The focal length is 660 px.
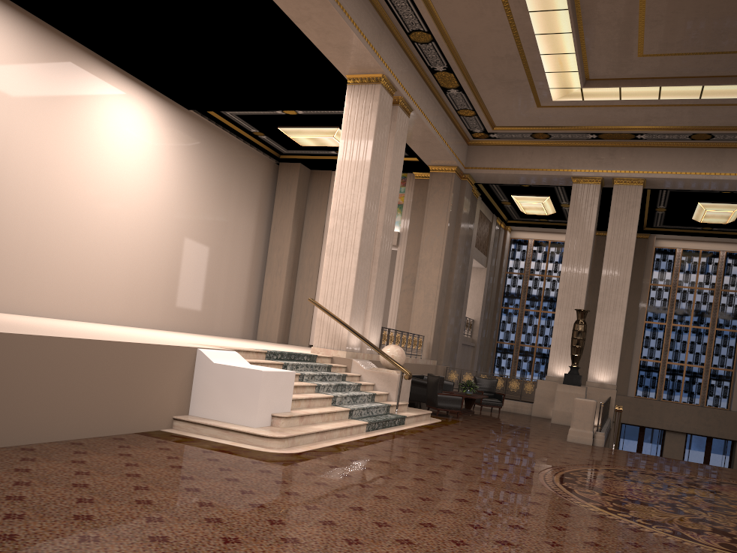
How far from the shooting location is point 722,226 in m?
21.4

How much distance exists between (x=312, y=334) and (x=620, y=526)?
15.0 m

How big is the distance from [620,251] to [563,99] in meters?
4.24

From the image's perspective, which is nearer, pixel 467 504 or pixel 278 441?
pixel 467 504

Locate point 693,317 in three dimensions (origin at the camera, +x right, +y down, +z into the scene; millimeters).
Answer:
(11232, 1404, 22815)

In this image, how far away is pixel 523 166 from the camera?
1812 cm

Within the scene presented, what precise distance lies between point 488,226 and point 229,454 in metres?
17.8

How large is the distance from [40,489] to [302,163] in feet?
53.8

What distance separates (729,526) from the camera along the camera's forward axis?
611 cm

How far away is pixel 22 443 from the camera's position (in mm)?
5639

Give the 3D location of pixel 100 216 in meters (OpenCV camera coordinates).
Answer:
(-5.63, -1.24, 14.11)

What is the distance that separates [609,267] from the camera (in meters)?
17.1

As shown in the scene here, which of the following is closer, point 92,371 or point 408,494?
point 408,494

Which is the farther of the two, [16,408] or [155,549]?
[16,408]

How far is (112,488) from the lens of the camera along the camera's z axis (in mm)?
4591

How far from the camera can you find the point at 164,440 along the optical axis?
6.76 m

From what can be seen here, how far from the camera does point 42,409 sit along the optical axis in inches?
229

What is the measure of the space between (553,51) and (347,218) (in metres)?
5.08

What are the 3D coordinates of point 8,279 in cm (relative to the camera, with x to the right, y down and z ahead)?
(-657, 6, 1213)

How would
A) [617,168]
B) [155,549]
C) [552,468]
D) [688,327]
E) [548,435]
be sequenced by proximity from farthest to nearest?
[688,327] → [617,168] → [548,435] → [552,468] → [155,549]

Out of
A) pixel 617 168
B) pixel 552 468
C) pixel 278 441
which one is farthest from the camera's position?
pixel 617 168

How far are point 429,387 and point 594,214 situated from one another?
7.16 metres

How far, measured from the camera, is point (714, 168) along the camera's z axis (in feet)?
53.8
